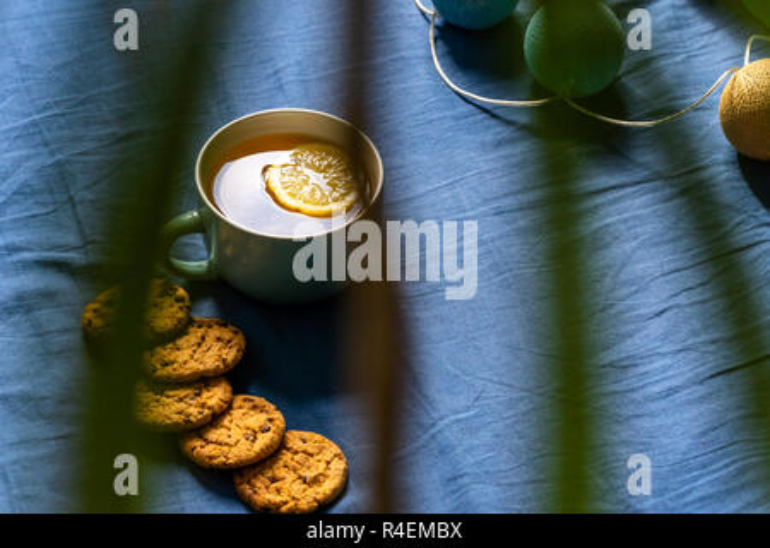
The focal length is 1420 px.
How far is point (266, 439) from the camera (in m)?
0.688
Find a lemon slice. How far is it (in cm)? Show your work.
Pixel: (313, 180)
Edges: (264, 177), (356, 184)
Size in pixels = √((356 - 264)² + (184 - 177)²) = 92 px
True size ≈ 4.9 cm
Distance = focal length · true size / size in pixels = 1420 · 4.9 / 92 = 75.6 cm
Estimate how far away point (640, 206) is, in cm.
80.7
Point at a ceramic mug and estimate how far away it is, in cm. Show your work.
Pixel: (248, 244)
Edges: (202, 279), (334, 117)
Size in pixels = √((334 - 202)² + (279 - 117)²) = 209 px
True size ≈ 10.9 cm
Distance = focal length · true size / size in pixels = 1420 · 10.9 / 209 = 74.1 cm
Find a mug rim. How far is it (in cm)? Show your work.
Pixel: (290, 110)
Edges: (195, 175), (384, 170)
Size in pixels = √((384 - 195)² + (175 - 170)²) = 189 px
True size ≈ 9.6 cm
Distance = focal length · true size / size in pixels = 1420 · 9.6 / 189 = 72.1 cm
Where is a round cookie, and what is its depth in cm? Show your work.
Pixel: (295, 475)
Edges: (238, 495), (344, 458)
Size in pixels = √((344 - 238)² + (495 - 458)²) = 112 px
True size ≈ 5.4 cm
Distance = focal length · true size / size in pixels = 1420 · 5.4 / 112 = 68.5 cm
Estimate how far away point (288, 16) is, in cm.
91.3
